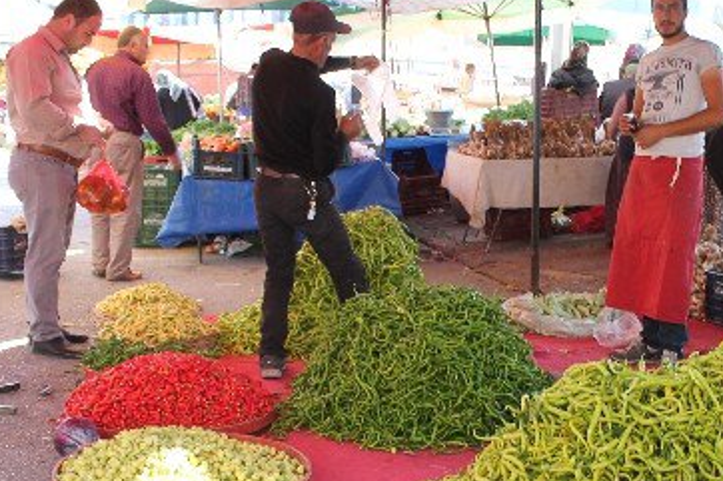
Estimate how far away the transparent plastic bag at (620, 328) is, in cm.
773.8
